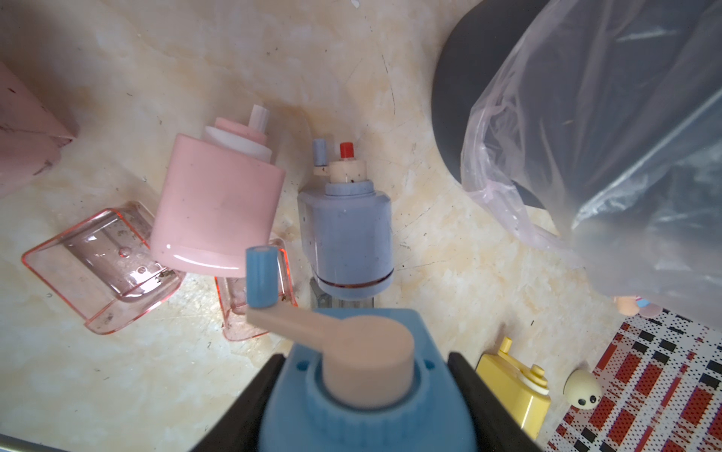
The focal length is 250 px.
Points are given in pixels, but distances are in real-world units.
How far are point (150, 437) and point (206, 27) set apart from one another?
0.995 feet

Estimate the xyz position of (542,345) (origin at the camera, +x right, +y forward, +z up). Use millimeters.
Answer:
(317, 452, -203)

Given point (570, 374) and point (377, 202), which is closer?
point (377, 202)

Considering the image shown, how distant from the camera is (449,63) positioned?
235mm

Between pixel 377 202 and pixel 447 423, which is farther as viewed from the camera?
pixel 377 202

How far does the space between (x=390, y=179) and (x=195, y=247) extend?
17.8 centimetres

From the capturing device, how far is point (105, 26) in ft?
0.504

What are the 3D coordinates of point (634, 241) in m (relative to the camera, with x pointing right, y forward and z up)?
(0.097, 0.091, -0.006)

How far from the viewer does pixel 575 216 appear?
0.322 feet

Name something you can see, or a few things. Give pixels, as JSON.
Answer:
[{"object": "cream crank", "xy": [312, 324]}]

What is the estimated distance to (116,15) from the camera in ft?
0.507

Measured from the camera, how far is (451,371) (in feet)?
0.257

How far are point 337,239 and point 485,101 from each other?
0.117 metres

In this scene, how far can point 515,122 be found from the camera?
0.425ft

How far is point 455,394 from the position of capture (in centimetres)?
7.2

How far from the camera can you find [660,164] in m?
0.085

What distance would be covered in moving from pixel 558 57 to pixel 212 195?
170 millimetres

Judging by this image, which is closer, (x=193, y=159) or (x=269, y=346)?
(x=193, y=159)
